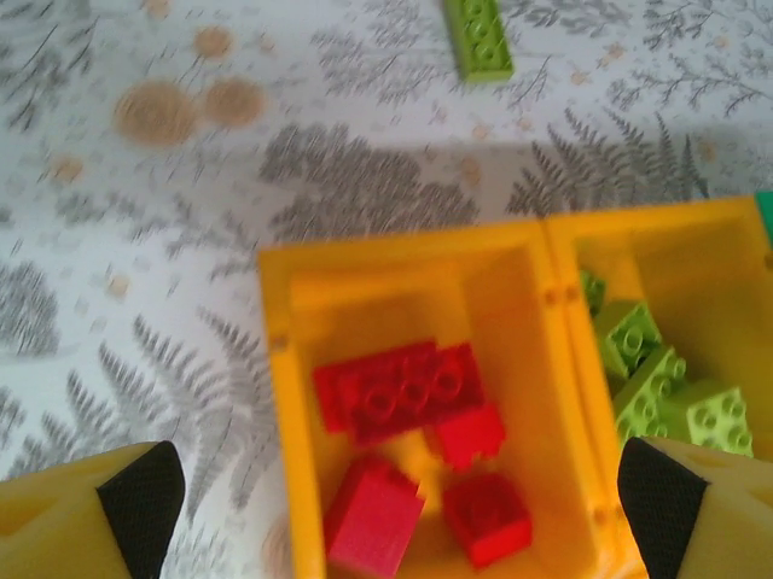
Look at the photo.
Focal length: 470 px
Given the lime green lego at <476, 27> and the red lego at <487, 518>, the closer one to the gripper is the red lego.
From the fingertips, the distance to the lime green studded brick at <704, 415> comes to 20.0 centimeters.
